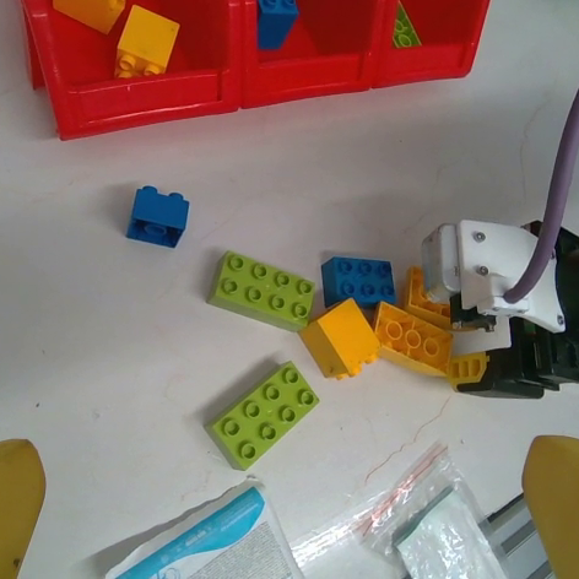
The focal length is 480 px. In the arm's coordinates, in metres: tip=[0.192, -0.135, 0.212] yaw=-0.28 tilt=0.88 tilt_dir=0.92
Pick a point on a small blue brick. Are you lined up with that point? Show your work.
Small blue brick: pixel (157, 217)
Spot straight below the gripper: (140, 463)
Error right in the picture ≈ -0.006 m, ignoring height (the point only appears right of the landing spot because of the viewpoint)
Error up in the picture ≈ 0.134 m
Picture right, in the arm's axes = (cos(yaw), sin(yaw)) = (cos(-0.28), sin(-0.28)) = (0.961, -0.276)
Picture up, in the arm's axes = (-sin(yaw), cos(yaw)) = (0.276, 0.961)
Move = error right × picture right + error up × picture up = -0.006 × (0.961, -0.276) + 0.134 × (0.276, 0.961) = (0.031, 0.130) m
Target = tip + move = (0.192, -0.135) + (0.031, 0.130) = (0.223, -0.005) m
Distance to move = √(0.031² + 0.130²) = 0.134 m
Lined up (within 0.02 m)? 0.134 ≥ 0.02, so no
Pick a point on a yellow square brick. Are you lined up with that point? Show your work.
Yellow square brick: pixel (339, 337)
Spot straight below the gripper: (140, 463)
Error right in the picture ≈ 0.110 m
Error up in the picture ≈ 0.072 m
Picture right, in the arm's axes = (cos(yaw), sin(yaw)) = (cos(-0.28), sin(-0.28)) = (0.961, -0.276)
Picture up, in the arm's axes = (-sin(yaw), cos(yaw)) = (0.276, 0.961)
Move = error right × picture right + error up × picture up = 0.110 × (0.961, -0.276) + 0.072 × (0.276, 0.961) = (0.126, 0.039) m
Target = tip + move = (0.192, -0.135) + (0.126, 0.039) = (0.318, -0.096) m
Distance to move = √(0.126² + 0.039²) = 0.132 m
Lined up (within 0.02 m)? 0.132 ≥ 0.02, so no
